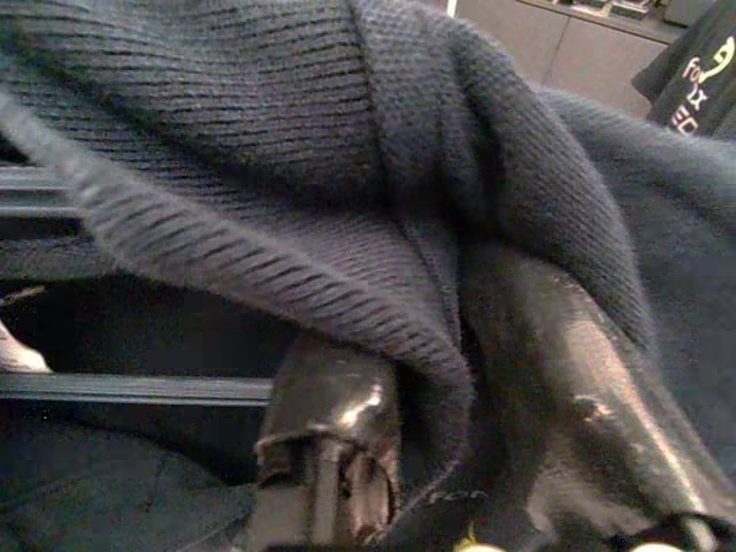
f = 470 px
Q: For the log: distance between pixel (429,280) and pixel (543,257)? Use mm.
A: 18
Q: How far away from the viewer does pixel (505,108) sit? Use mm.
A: 61
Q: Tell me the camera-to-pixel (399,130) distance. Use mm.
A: 62
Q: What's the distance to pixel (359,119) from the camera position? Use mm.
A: 64
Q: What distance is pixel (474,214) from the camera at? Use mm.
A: 72
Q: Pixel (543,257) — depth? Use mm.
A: 70
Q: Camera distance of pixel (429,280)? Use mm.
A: 66
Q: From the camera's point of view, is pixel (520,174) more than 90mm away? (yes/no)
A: no
